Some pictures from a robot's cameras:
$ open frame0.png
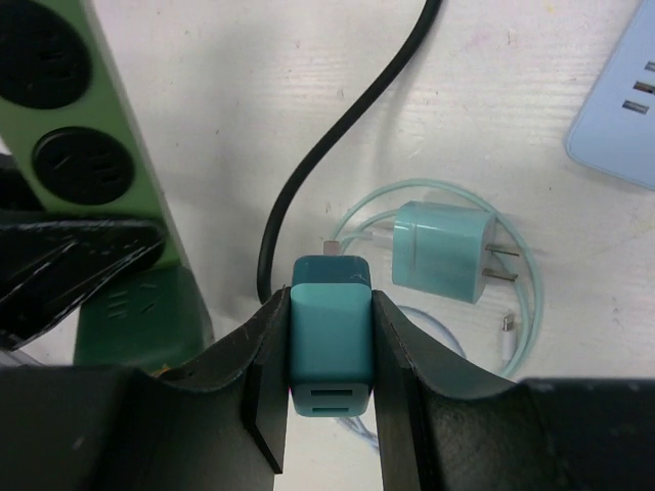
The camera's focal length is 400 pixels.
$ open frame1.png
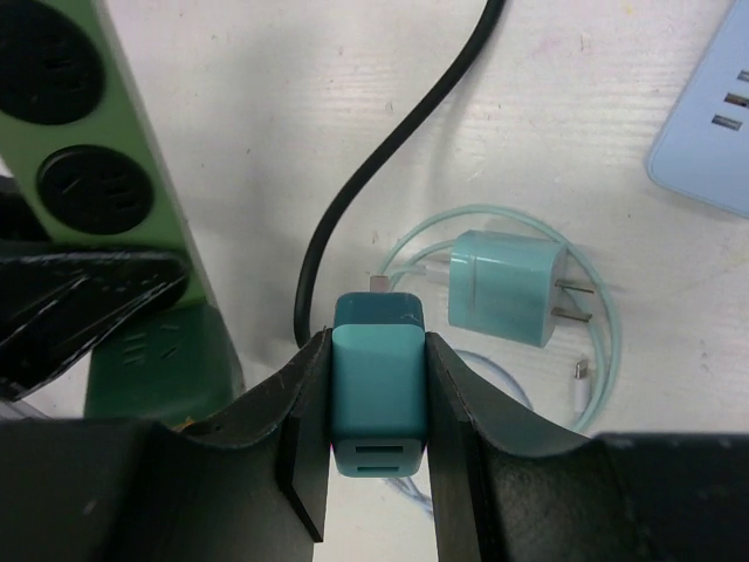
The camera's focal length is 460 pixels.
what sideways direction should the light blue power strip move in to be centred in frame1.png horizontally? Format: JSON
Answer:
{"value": "left"}
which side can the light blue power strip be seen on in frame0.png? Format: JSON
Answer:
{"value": "right"}
